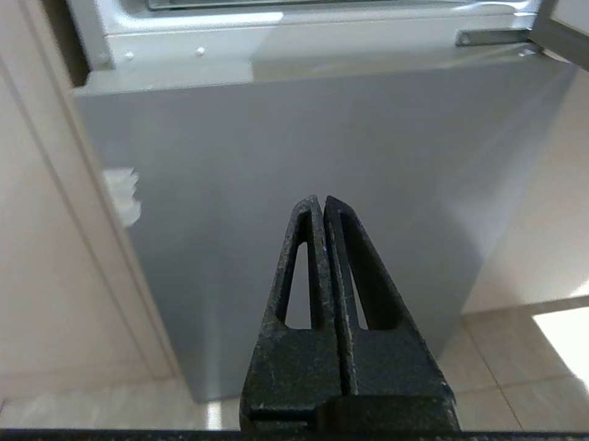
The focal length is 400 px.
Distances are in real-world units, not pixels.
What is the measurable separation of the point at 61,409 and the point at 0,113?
69.4 cm

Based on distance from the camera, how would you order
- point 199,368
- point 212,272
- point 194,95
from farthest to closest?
point 199,368, point 212,272, point 194,95

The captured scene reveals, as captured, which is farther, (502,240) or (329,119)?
(502,240)

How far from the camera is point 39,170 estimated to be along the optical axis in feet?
1.711

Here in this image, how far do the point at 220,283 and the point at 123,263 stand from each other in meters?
0.176

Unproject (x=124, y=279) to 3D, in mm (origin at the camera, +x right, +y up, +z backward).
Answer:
(-291, -101, -681)

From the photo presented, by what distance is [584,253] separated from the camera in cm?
87.0

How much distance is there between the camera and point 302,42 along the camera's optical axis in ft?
1.492

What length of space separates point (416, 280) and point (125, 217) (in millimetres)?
478

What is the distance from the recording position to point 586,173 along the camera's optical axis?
70.0 centimetres

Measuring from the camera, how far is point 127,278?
682 mm

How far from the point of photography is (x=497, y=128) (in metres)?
0.506

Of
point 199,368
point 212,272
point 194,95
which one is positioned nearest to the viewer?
point 194,95

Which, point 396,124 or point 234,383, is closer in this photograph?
point 396,124

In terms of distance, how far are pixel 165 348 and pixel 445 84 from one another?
721mm

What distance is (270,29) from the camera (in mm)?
443

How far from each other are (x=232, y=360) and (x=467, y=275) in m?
0.465

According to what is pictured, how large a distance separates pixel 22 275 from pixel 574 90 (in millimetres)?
889

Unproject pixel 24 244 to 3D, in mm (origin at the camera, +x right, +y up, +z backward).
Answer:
(-406, -35, -595)

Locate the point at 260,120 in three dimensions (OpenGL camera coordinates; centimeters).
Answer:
(-3.7, 11.1, -44.2)

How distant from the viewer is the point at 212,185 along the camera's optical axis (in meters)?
0.491

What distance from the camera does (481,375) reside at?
0.944 m

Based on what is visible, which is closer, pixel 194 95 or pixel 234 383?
pixel 194 95
